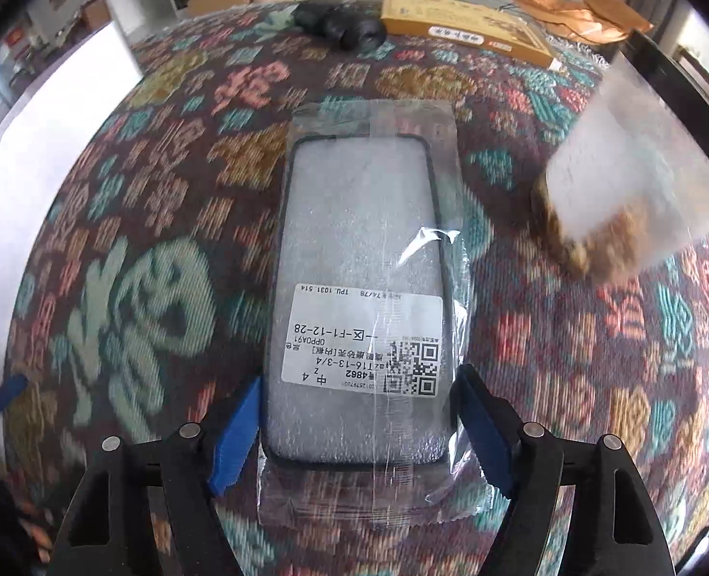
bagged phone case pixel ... <357, 281>
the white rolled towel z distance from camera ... No white rolled towel in view.
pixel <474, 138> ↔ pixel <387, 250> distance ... 4.4 inches.
